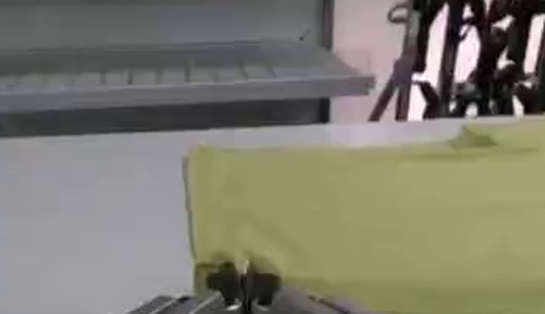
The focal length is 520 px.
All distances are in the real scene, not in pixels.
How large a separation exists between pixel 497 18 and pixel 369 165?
775mm

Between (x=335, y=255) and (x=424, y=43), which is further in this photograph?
(x=424, y=43)

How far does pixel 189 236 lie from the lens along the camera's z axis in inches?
14.06

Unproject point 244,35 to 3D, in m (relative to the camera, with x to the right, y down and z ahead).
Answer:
(-0.076, -0.314, 1.336)

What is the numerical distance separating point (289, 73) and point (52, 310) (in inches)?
33.69

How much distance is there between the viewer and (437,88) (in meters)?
1.209

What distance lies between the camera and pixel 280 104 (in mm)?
1387

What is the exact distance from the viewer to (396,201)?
0.418 m

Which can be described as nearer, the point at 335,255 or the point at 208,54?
the point at 335,255

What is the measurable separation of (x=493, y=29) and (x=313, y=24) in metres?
0.436

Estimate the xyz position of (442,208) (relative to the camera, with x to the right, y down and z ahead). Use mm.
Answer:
(127, 39, 412)

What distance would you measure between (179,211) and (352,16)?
43.96 inches

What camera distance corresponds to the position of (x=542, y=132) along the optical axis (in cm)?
56.9

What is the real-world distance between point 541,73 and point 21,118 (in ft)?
4.163

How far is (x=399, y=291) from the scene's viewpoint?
1.019 ft

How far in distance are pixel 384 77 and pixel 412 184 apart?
1.070 meters

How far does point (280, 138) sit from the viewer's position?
21.48 inches

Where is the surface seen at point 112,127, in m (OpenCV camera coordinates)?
(-0.419, -0.076, 1.312)

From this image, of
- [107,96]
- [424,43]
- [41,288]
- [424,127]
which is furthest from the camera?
[424,43]

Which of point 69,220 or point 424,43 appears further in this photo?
point 424,43

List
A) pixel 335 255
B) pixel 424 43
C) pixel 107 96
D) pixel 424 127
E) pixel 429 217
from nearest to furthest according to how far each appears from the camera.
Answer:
pixel 335 255 < pixel 429 217 < pixel 424 127 < pixel 107 96 < pixel 424 43

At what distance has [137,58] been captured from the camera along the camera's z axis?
1.164 m

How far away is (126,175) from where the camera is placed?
0.449 metres
